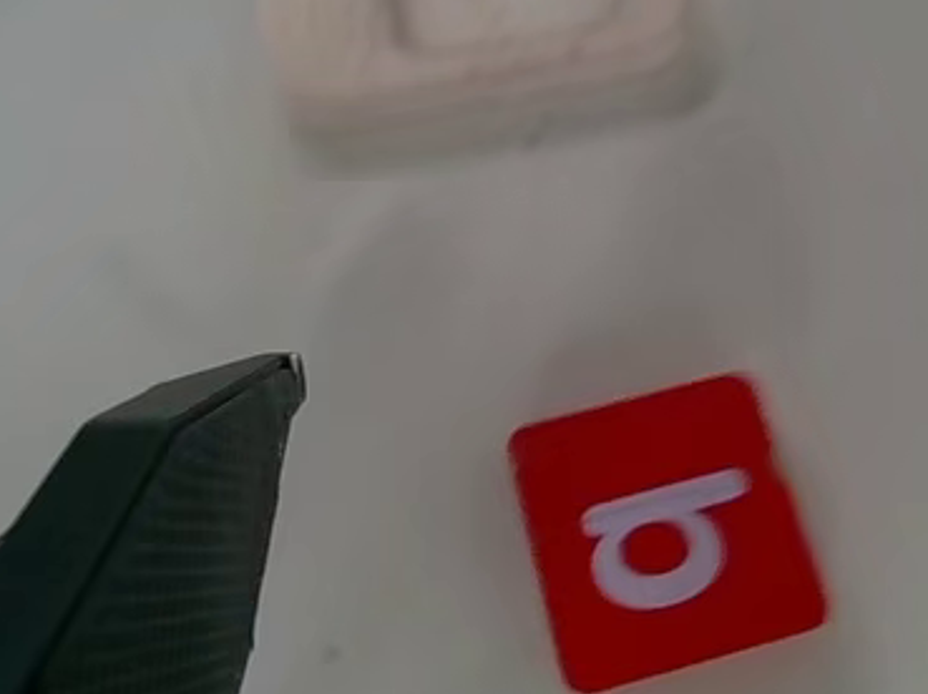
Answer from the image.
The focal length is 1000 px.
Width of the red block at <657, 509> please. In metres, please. 0.032 metres
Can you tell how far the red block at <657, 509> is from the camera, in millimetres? 121 millimetres
